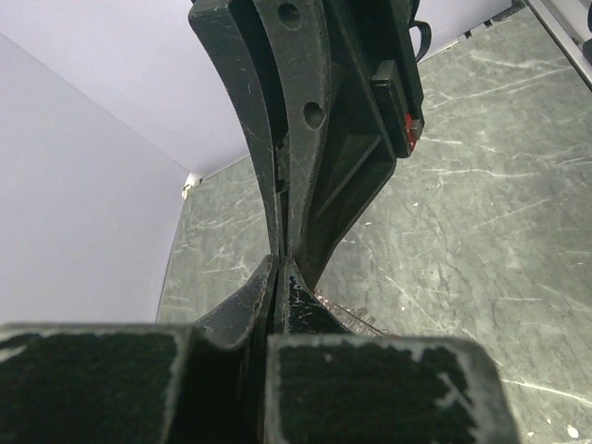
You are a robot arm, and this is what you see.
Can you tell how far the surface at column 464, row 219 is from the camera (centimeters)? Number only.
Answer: 41.3
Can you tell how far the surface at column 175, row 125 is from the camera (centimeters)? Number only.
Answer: 76.5
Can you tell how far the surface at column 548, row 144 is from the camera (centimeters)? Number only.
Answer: 39.6
